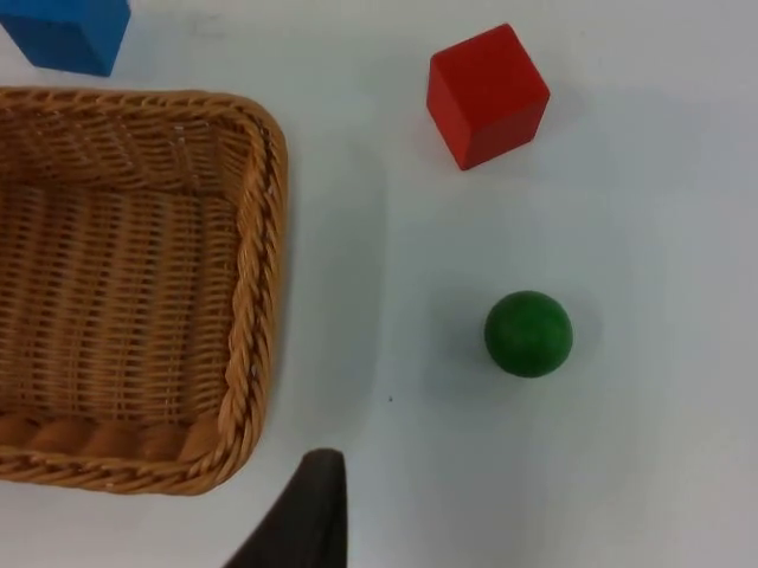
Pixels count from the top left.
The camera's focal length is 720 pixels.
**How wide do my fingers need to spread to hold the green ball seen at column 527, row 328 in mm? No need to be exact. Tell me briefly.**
Approximately 43 mm.

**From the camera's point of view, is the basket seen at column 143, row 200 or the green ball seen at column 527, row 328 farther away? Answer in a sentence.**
The basket is more distant.

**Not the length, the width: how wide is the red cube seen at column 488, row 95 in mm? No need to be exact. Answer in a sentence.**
I'd estimate 65 mm.

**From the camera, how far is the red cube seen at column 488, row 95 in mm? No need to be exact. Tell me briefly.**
382 mm from the camera.

